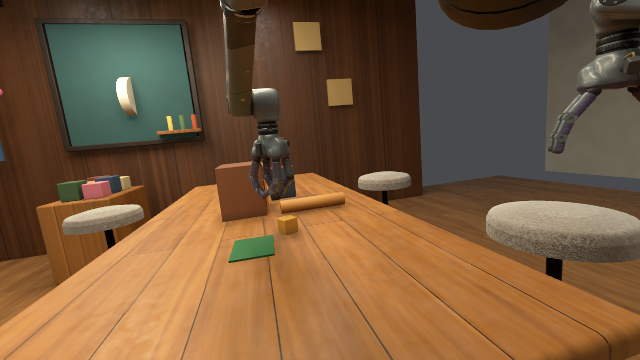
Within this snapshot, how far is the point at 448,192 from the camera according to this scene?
4.458 metres

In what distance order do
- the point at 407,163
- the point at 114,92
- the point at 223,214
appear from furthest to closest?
the point at 407,163, the point at 114,92, the point at 223,214

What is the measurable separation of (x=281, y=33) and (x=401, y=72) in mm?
1843

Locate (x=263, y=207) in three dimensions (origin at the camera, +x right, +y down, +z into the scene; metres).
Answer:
(-0.238, 0.116, 1.131)

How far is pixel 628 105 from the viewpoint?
420.3cm

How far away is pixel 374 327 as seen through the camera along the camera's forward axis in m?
0.416

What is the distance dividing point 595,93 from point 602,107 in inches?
231.41

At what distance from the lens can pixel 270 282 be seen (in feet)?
1.908

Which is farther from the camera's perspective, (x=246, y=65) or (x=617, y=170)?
(x=617, y=170)

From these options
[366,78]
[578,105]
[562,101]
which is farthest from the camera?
[562,101]

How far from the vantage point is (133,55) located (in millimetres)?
3166

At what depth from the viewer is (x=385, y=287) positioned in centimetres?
52.1

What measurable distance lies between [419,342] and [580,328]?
225mm

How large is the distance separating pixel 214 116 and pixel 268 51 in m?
1.124

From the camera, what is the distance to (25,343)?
456 mm

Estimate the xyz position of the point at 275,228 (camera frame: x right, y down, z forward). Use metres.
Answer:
(-0.157, 0.172, 0.952)

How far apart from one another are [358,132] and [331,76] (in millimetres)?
888

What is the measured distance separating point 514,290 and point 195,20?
13.319ft

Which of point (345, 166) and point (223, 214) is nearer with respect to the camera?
point (223, 214)

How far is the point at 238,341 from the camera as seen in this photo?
16.28 inches

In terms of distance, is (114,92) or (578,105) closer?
(578,105)

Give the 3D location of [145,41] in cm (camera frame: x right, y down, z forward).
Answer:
(-206.1, -163.6, 317.8)

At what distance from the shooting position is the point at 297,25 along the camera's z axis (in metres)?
3.586
